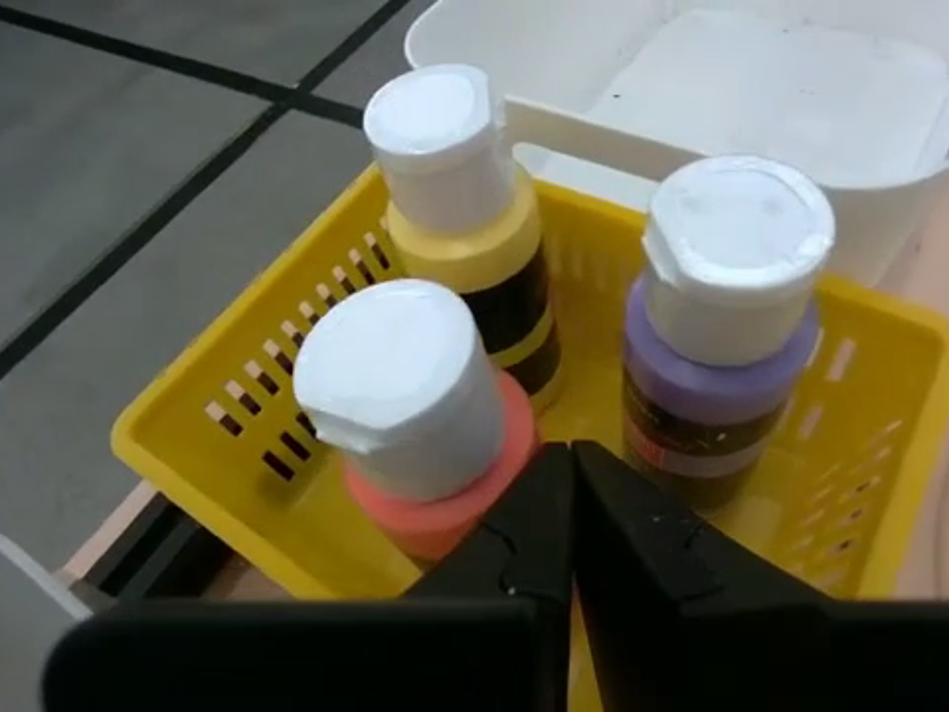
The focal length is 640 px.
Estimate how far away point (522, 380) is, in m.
0.17
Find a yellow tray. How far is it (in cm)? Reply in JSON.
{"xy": [212, 434], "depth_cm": 16.1}
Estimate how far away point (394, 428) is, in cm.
7.9
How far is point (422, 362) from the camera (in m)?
0.08
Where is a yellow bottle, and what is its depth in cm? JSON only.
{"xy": [463, 214], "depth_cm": 12.6}
